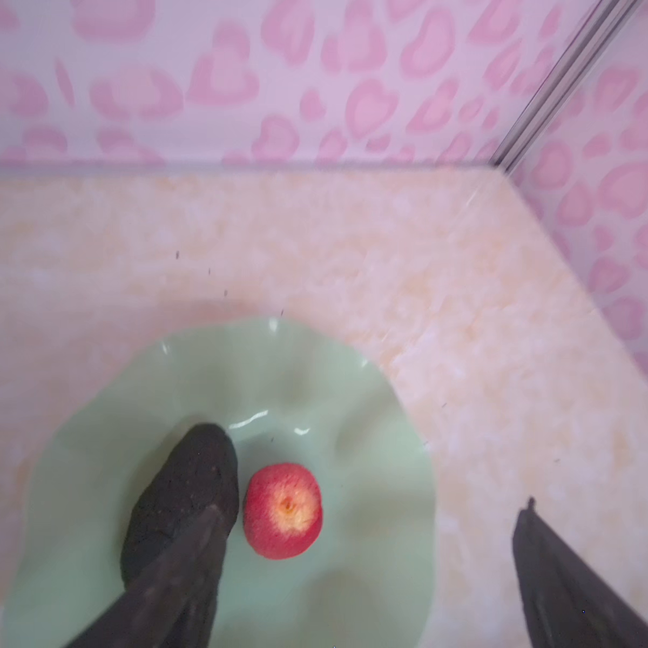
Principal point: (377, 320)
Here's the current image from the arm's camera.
Position of the red apple w.r.t. the fingertips, camera axes x right, y down, z forward, in centimeters.

-5.0, 5.5, 12.5

Locate the dark avocado relative to the gripper fingertips. Express the answer as x, y, z in centimeters on the camera axes x right, y down, z forward.

-10.4, 3.6, 11.7

